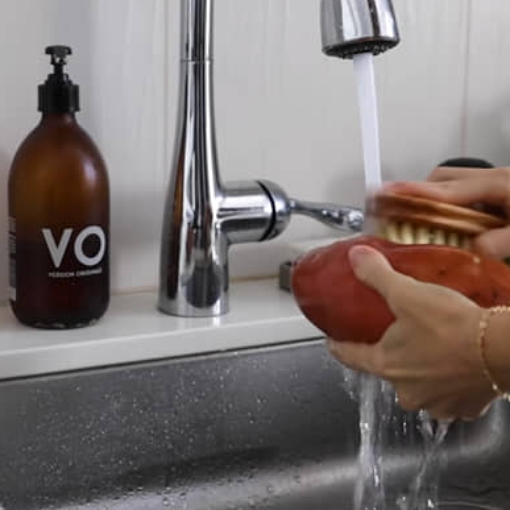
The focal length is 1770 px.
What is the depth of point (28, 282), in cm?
134.3
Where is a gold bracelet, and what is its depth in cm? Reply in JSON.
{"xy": [486, 361], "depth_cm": 100.8}
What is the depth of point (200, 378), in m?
1.372
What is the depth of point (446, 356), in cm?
102.4
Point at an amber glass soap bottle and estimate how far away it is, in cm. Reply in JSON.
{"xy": [59, 215], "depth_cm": 133.3}
